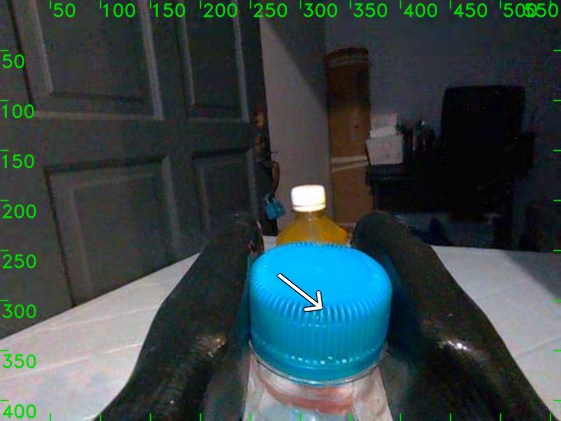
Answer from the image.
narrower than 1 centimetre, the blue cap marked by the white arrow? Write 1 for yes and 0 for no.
0
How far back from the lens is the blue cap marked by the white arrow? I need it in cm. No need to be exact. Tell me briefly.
6 centimetres or so.
